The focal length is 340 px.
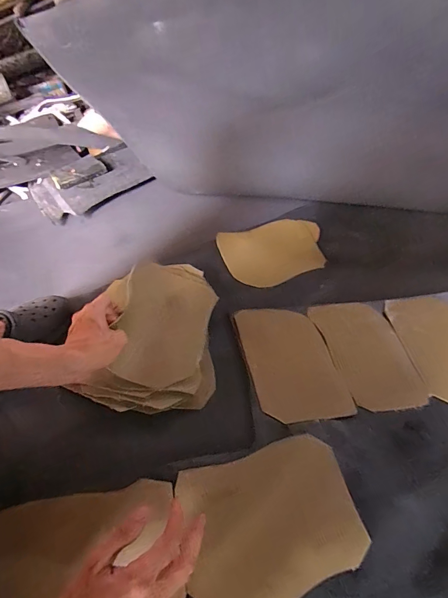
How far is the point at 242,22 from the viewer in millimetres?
1000

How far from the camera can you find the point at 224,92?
0.871m

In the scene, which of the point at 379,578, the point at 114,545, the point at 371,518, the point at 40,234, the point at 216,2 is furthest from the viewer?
the point at 216,2

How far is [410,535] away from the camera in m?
0.480

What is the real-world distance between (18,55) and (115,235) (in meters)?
1.183

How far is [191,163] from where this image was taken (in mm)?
882

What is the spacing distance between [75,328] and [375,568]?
50.5 cm

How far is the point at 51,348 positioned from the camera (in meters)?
0.392

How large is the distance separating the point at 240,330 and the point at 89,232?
43.7cm

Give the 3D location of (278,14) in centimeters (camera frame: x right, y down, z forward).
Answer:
(15.8, -82.7, 99.1)

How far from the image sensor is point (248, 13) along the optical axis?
3.273 ft

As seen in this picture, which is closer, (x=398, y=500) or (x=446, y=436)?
(x=398, y=500)

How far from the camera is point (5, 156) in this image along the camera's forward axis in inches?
35.37

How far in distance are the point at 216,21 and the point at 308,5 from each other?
290 mm

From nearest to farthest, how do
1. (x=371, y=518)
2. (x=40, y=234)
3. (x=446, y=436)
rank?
(x=371, y=518) → (x=446, y=436) → (x=40, y=234)

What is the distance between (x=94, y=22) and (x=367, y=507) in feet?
4.227

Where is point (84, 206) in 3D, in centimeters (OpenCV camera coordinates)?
(-34.3, -22.5, 83.5)

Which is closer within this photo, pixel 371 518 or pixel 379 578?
pixel 379 578

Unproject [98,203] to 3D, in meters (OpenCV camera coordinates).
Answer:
(-0.312, -0.236, 0.846)

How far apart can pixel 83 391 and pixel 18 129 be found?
861 mm

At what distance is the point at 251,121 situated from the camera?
0.870 meters

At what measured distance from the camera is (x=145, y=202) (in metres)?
0.870
